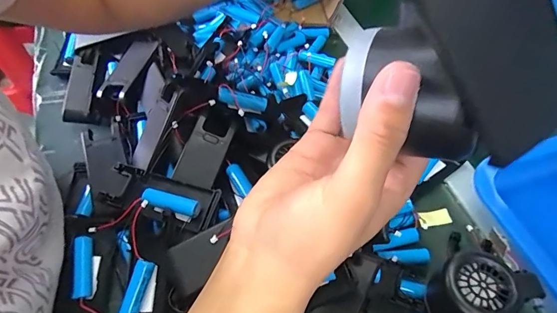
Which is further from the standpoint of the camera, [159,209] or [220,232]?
[159,209]

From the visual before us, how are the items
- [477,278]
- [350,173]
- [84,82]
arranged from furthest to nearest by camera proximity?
[84,82], [477,278], [350,173]

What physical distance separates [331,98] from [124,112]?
285mm

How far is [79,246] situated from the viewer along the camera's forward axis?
1.024ft

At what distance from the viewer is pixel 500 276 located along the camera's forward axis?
0.284 m

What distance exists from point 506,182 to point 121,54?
47.1cm

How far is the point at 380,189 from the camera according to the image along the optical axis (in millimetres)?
148

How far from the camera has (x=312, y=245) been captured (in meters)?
0.157

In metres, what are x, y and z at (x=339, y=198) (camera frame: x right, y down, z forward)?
(0.024, 0.017, 0.150)

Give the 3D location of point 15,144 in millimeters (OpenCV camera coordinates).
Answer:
(-164, -7, 236)

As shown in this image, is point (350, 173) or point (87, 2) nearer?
point (350, 173)

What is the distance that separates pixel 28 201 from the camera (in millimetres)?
236

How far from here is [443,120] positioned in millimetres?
156

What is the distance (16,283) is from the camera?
0.239 m

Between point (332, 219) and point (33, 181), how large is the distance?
20.1 centimetres

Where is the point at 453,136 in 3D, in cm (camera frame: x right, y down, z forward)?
(7.3, -0.8, 15.8)

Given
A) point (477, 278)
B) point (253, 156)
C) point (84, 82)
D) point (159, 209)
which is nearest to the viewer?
point (477, 278)

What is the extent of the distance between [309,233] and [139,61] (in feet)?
1.277

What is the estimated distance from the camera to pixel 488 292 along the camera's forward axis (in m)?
0.278

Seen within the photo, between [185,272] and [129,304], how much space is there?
1.94 inches

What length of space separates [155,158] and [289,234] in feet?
0.738

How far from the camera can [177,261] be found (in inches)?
10.97

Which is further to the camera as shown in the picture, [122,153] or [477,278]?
[122,153]
